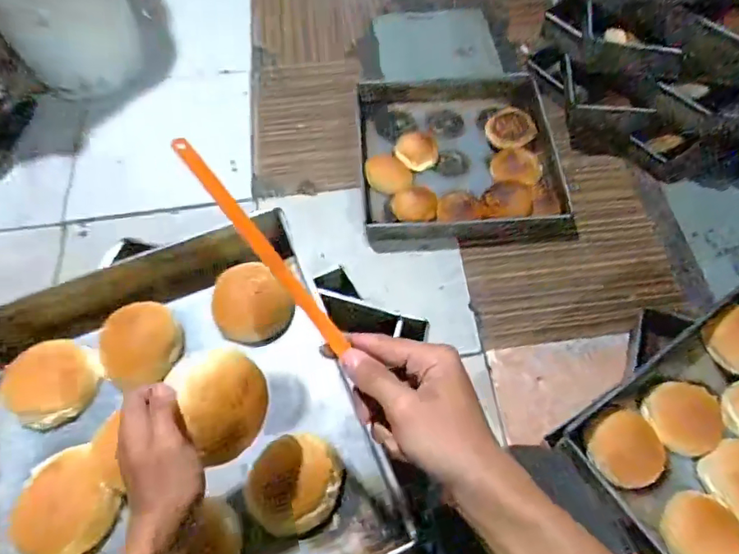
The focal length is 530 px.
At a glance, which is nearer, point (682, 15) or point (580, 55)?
point (682, 15)

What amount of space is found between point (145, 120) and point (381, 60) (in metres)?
0.596

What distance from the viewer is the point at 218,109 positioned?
1.268 metres

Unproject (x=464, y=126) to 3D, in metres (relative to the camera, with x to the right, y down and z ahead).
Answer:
(0.225, -0.353, 1.231)

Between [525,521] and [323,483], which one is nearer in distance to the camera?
[525,521]

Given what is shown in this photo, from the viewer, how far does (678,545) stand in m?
0.681

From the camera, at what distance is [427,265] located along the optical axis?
3.283 feet

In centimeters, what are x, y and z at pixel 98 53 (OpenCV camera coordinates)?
(-63.4, -52.5, 125.3)

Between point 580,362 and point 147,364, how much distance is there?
704 mm

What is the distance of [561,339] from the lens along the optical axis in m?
0.948

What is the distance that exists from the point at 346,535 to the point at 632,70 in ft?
3.356

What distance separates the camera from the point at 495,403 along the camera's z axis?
0.906m

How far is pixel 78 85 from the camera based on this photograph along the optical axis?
1268mm

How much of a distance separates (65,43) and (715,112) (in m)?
1.382

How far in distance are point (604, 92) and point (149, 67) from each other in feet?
3.503

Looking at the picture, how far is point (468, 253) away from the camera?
40.18 inches

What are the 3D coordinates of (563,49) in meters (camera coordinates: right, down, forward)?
(0.441, -0.515, 1.179)

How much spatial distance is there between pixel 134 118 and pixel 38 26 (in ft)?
0.860

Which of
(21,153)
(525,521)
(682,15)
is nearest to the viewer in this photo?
(525,521)

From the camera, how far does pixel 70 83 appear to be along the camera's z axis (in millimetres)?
1257

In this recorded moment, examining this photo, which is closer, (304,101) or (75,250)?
(75,250)

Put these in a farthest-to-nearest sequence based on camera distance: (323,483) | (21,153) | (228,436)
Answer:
(21,153), (323,483), (228,436)

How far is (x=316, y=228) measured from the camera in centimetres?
105.9
